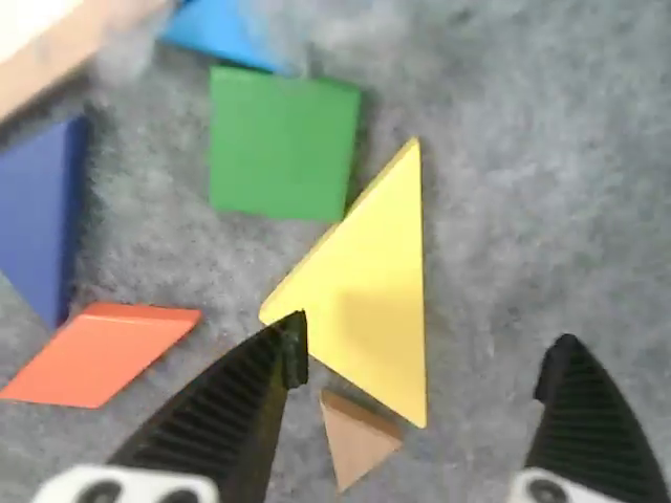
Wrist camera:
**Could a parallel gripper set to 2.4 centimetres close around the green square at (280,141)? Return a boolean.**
false

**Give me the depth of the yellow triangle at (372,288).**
approximately 14.0 centimetres

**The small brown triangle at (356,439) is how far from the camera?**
approximately 17.1 centimetres

